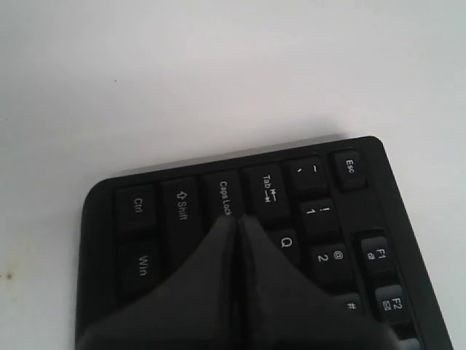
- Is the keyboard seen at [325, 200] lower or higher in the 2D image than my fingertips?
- higher
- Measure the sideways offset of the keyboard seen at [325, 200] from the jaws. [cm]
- right by 3.8 cm
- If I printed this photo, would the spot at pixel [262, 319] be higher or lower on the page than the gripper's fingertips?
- lower
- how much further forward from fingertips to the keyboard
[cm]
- 3.6 cm
